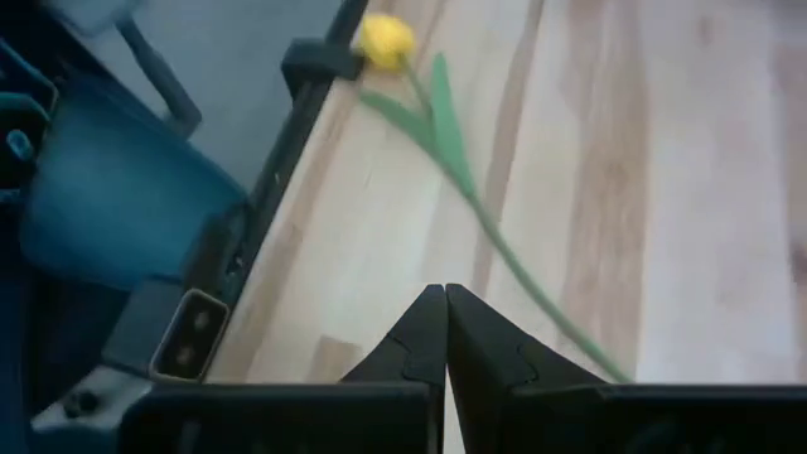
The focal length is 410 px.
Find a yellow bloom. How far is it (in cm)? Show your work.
Pixel: (387, 37)
Edge pixels: (359, 37), (413, 47)
Size in pixels = sqrt((413 - 359)^2 + (47 - 37)^2) = 55 px
Real size: about 4.2 cm
Depth = focal length * real size / size in pixels = 410 * 4.2 / 55 = 31.3 cm
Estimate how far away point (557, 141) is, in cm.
28.6
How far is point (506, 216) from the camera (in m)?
0.264
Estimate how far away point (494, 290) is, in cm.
24.5
